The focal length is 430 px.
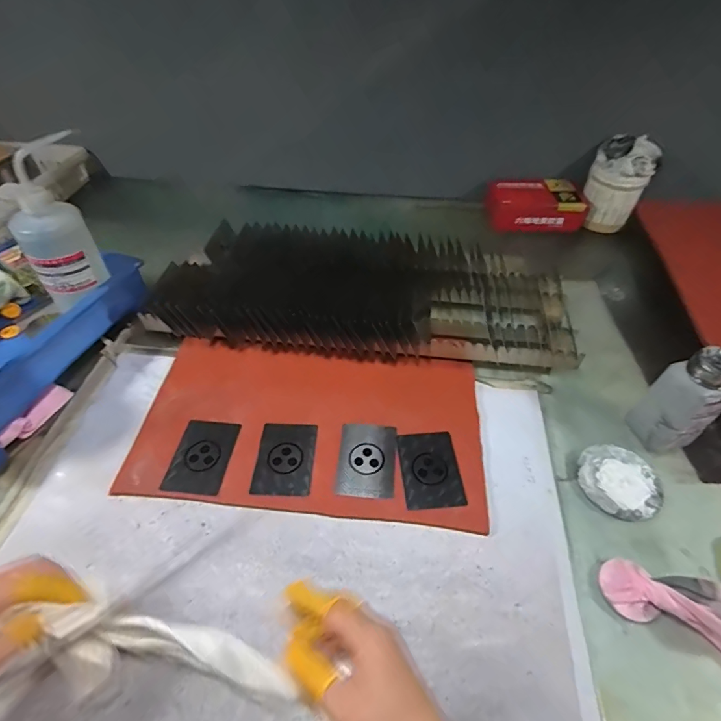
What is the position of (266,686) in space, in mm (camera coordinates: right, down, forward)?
(-68, 235, 311)

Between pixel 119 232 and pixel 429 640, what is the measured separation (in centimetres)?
90.1

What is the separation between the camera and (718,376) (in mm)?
413

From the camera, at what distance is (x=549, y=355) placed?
0.533 meters

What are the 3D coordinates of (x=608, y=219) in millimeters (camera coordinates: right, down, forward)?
(446, -252, 775)

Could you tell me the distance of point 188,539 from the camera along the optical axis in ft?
1.385

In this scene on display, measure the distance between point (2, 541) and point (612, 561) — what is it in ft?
1.917

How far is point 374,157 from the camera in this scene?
44.18 inches

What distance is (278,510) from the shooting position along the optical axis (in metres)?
0.437

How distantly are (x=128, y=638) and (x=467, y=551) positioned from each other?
0.292 metres

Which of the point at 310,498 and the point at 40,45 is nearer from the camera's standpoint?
the point at 310,498

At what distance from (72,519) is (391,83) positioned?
1.050 metres

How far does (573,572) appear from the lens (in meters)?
0.403

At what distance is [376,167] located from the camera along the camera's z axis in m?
1.142

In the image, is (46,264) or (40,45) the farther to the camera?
(40,45)

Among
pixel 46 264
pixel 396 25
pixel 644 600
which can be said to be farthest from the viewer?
pixel 396 25

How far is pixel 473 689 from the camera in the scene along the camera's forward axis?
0.344 metres

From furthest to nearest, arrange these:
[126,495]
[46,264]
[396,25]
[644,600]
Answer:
[396,25] → [46,264] → [126,495] → [644,600]

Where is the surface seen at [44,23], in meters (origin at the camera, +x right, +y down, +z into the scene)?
(-0.445, -0.476, 0.609)

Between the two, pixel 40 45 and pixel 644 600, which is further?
pixel 40 45

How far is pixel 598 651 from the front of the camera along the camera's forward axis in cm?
36.5

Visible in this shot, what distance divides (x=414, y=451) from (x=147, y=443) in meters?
0.300

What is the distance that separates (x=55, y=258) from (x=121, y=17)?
0.391m
